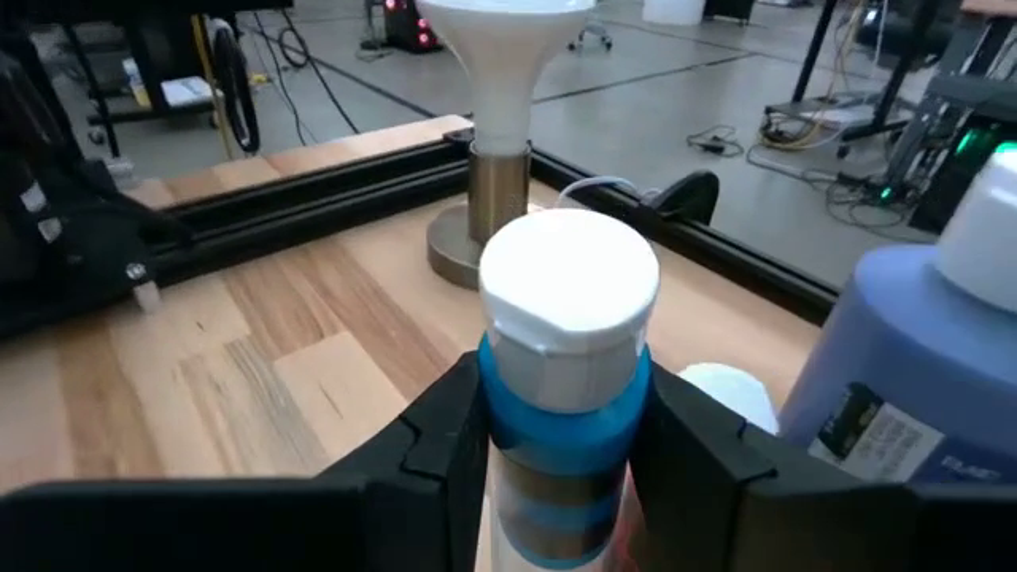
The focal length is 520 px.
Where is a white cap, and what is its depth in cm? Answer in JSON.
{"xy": [569, 269], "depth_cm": 8.1}
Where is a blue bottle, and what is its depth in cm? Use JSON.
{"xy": [901, 402], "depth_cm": 9.8}
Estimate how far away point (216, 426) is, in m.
0.239
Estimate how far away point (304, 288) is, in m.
0.326
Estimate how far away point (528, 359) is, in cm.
7.9
